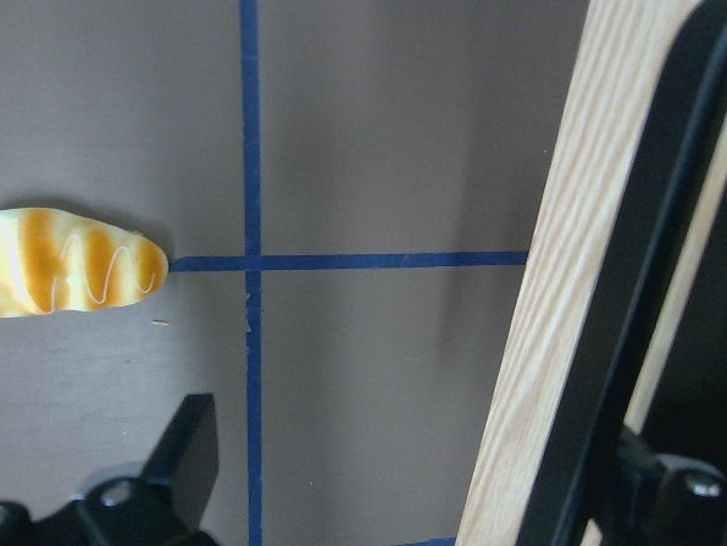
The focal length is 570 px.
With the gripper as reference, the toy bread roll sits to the left.
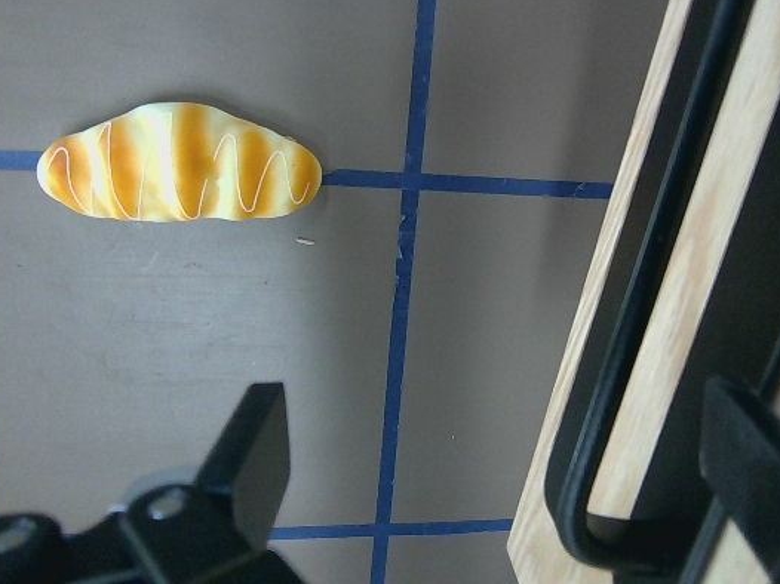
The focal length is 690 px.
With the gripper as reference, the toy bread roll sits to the left.
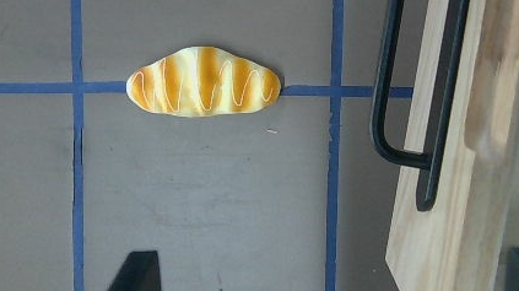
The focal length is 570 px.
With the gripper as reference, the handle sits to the right.
